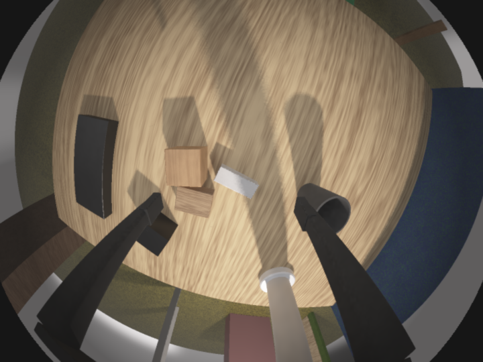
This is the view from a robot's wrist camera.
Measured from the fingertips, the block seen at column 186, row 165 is 123 millimeters away.
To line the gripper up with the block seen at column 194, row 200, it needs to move 67 millimeters left.
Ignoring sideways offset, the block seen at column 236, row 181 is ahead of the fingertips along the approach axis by 130 millimeters.
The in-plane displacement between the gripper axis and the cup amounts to 165 millimeters right and 79 millimeters down.
